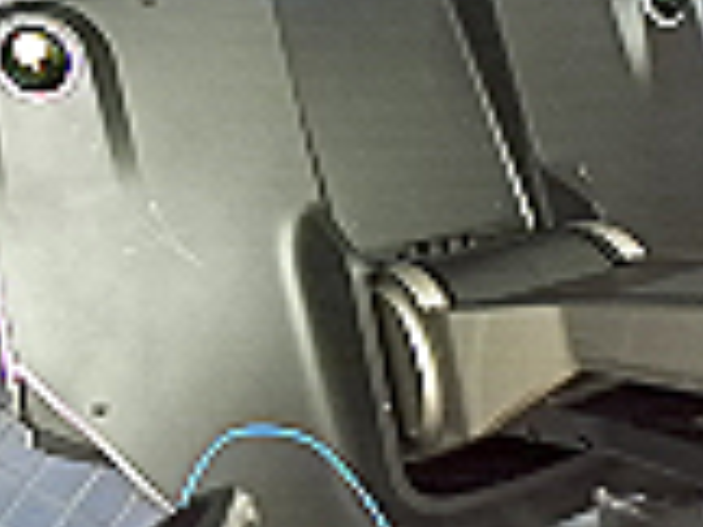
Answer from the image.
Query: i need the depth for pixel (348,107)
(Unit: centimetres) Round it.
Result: The depth is 49 centimetres.
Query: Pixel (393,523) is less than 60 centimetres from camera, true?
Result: yes
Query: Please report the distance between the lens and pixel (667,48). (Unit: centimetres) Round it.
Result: The camera is 57 centimetres from pixel (667,48).
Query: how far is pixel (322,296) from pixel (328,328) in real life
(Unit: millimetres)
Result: 23 millimetres
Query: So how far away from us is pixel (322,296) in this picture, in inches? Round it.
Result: 16 inches, roughly.
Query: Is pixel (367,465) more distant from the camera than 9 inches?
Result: yes
